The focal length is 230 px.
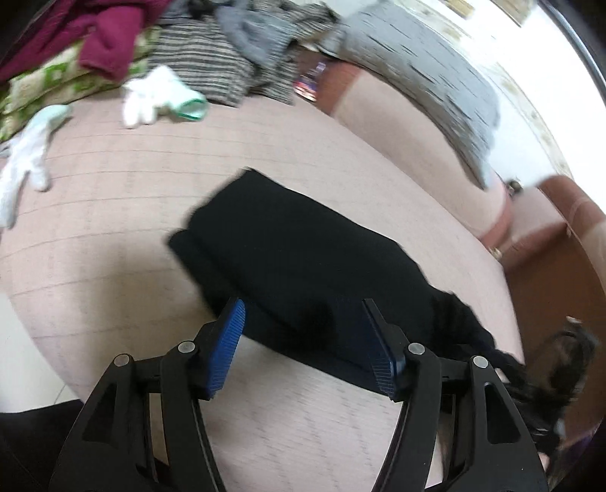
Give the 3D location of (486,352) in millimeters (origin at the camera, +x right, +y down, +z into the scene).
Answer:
(209, 116, 179)

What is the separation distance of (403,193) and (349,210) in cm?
22.4

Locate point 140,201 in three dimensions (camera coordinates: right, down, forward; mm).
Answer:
(-129, -38, 155)

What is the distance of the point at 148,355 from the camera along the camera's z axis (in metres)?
0.104

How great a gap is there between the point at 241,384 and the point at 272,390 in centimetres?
2.1

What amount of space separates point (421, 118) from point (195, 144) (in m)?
0.600

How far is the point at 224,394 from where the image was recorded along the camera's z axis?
0.114 metres

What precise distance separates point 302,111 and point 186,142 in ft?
1.112

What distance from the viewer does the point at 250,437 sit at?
104 mm

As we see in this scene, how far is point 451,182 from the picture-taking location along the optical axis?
22.28 inches

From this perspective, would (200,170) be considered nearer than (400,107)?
Yes

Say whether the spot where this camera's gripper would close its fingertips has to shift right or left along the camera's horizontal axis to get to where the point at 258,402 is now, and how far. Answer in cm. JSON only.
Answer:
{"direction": "left", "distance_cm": 2.5}

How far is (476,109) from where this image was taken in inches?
16.73

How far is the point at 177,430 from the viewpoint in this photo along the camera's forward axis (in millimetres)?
39

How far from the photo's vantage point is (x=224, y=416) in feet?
0.346

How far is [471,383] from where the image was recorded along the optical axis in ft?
0.172

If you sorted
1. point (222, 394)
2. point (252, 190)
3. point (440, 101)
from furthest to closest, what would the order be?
point (440, 101) → point (252, 190) → point (222, 394)

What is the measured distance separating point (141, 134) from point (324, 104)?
1.713 feet

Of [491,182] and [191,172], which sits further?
[491,182]

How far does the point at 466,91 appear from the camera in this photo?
1.387 ft

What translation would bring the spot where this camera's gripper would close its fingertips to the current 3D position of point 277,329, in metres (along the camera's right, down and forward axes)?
(-0.014, 0.018, 0.016)

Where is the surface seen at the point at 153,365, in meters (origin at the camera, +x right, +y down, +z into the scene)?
(-0.053, 0.043, 0.065)

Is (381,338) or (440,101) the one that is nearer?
(381,338)

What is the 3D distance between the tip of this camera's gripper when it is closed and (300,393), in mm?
63

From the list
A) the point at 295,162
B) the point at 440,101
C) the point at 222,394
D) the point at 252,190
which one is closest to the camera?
the point at 222,394

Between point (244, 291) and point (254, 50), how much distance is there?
1.389ft

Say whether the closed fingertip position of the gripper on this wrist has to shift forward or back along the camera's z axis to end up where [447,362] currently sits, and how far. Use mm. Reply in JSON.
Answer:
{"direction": "back", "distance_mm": 62}
